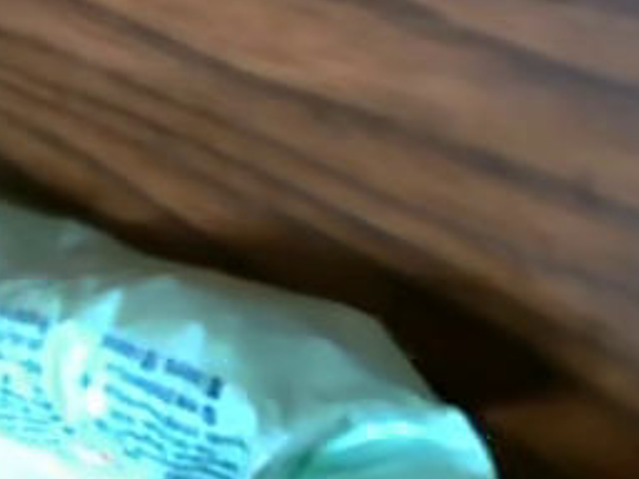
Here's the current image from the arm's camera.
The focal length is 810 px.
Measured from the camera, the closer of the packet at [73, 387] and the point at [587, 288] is the point at [587, 288].
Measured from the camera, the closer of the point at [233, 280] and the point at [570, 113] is the point at [570, 113].
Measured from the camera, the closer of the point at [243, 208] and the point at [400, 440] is the point at [400, 440].
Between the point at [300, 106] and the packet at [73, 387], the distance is 4.2 centimeters.
